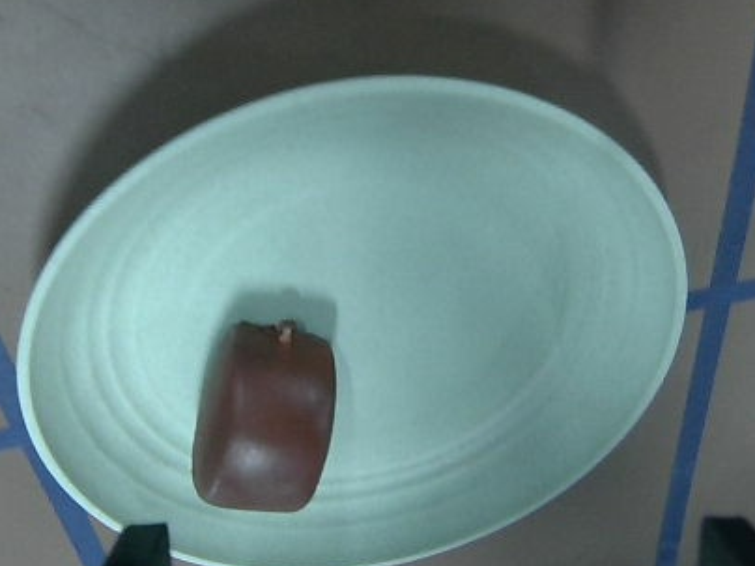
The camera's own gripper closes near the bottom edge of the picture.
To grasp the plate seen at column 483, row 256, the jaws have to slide right.
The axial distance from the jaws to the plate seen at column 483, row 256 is 116 mm.
